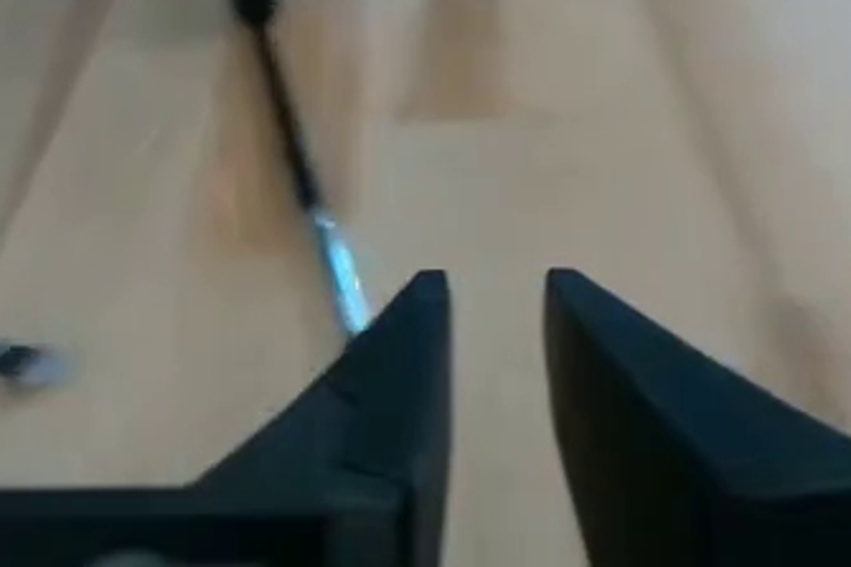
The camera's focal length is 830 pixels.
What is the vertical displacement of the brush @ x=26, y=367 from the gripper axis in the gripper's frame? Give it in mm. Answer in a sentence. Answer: That's 48 millimetres down, gripper frame.
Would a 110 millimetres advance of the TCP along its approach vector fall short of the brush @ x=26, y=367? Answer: No
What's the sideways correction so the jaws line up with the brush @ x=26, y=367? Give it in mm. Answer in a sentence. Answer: I'd say 100 millimetres left.
